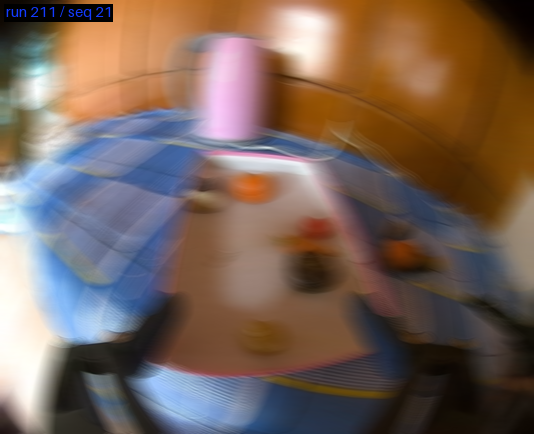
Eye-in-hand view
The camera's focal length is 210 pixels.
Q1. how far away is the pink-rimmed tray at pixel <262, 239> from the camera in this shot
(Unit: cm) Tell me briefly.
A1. Depth: 22 cm.

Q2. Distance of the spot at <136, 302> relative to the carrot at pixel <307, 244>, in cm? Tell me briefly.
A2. Roughly 17 cm in a straight line.

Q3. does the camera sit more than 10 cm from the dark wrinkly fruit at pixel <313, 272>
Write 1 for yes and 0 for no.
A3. 1

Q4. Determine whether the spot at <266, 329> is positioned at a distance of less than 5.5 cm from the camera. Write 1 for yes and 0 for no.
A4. 0

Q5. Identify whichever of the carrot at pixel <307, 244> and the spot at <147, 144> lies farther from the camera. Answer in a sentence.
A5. The spot at <147, 144> lies farther out.

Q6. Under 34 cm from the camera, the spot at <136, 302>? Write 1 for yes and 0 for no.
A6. 1

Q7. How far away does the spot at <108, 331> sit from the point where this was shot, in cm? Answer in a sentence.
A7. I'd estimate 13 cm.

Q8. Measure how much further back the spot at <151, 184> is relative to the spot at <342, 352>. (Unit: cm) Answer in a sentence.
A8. I'd say 13 cm.

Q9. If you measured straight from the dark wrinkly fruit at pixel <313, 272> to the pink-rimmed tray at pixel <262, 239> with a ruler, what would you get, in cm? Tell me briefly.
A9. About 7 cm apart.

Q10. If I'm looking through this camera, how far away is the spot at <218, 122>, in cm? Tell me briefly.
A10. Roughly 35 cm.

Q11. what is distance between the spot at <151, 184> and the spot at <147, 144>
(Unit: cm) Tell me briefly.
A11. approx 18 cm

